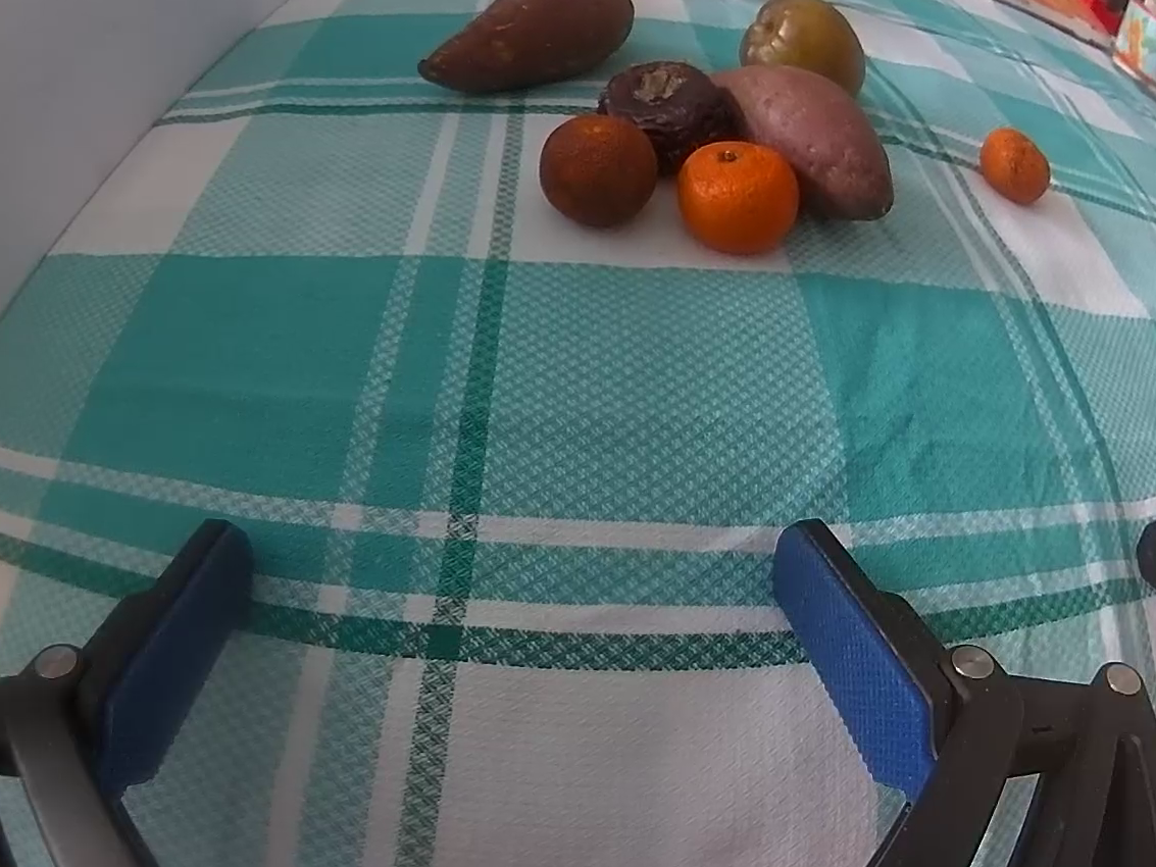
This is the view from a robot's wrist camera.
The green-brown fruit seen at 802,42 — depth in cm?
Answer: 18.5 centimetres.
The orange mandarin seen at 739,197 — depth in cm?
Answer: 15.0 centimetres.
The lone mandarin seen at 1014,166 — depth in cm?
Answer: 17.5 centimetres.
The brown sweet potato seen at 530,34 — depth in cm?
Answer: 20.3 centimetres.
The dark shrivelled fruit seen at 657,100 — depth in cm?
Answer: 17.7 centimetres.
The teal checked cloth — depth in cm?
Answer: 14.5 centimetres.
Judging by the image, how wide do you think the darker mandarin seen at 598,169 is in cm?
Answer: 3.1 centimetres.
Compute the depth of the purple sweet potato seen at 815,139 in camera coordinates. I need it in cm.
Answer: 15.2 centimetres.
